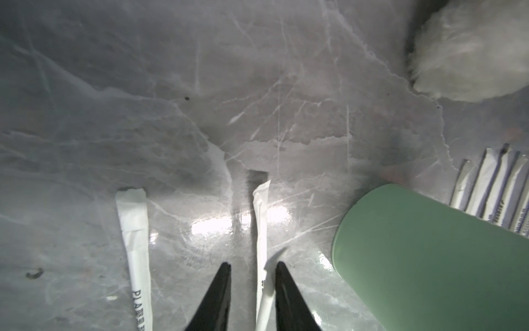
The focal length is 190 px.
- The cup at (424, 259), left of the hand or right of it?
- right
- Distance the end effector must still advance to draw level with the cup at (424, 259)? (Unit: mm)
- 14 mm
